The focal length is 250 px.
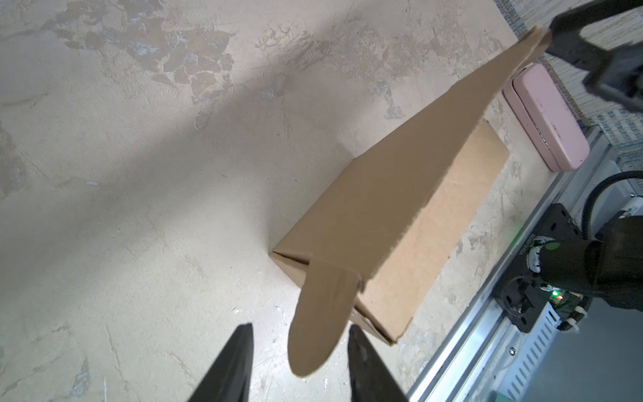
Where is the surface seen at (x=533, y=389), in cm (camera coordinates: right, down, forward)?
(28.2, 23.6, 36.1)

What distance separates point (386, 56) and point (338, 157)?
165mm

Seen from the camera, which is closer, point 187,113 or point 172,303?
point 172,303

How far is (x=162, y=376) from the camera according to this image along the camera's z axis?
213 mm

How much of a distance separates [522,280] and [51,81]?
0.592 metres

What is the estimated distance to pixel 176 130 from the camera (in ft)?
0.800

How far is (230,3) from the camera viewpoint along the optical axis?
0.283m

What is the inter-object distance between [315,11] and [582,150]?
0.462 meters

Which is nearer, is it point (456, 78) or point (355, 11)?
point (355, 11)

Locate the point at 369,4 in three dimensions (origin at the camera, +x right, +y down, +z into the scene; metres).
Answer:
(0.066, -0.264, 0.359)

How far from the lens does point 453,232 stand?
152mm

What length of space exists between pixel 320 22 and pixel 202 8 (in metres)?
0.146

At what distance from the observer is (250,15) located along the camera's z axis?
0.291 metres

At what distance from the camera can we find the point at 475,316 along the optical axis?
0.348 metres

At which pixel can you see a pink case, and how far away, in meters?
(544, 116), 0.409 meters

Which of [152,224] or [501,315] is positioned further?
[501,315]

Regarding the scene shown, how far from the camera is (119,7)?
0.239 meters

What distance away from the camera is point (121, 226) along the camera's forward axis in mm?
216
